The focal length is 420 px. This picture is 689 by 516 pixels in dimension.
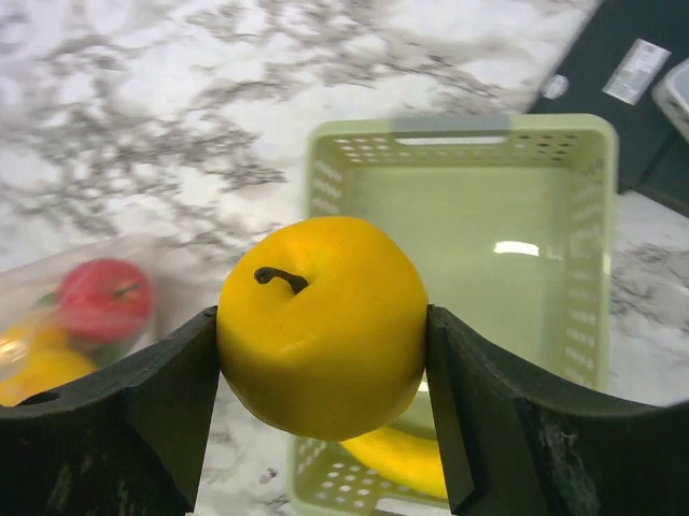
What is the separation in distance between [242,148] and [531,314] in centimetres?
31.5

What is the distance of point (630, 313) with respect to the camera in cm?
33.4

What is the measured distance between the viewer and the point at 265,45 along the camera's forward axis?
428mm

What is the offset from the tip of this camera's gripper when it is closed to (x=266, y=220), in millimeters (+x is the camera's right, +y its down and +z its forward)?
(-75, -59, 270)

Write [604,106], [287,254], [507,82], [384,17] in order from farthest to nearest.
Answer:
[384,17], [507,82], [604,106], [287,254]

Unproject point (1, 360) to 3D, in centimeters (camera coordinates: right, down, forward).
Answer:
(-26.5, 7.6, 31.9)

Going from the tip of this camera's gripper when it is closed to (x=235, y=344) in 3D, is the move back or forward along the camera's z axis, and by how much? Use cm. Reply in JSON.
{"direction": "back", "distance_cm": 2.6}

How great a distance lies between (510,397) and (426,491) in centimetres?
27.7

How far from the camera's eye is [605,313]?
0.264 m

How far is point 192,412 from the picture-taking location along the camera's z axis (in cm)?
10.2

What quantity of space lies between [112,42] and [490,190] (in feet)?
1.484

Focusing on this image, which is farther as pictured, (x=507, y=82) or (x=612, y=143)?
(x=507, y=82)

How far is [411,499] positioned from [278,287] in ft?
0.850

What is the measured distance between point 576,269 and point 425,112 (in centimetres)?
18.6

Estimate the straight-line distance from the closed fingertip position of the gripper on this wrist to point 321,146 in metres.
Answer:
0.208

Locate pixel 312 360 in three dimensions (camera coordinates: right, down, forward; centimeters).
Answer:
(-1.0, 2.7, 11.5)

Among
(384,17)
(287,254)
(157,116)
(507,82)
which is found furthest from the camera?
(157,116)

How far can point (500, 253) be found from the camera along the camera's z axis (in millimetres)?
357

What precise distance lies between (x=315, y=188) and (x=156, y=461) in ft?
0.863

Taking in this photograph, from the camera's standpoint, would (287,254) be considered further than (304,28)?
No

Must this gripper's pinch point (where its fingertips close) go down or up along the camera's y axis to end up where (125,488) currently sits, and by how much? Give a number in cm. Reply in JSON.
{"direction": "down", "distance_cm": 2.0}

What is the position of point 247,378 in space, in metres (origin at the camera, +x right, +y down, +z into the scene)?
(-0.029, 0.034, 0.122)

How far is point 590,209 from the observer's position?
293 mm

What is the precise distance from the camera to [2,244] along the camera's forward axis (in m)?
0.511

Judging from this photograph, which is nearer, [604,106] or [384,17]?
[604,106]

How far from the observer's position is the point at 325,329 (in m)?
0.116

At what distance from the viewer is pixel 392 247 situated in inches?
5.45
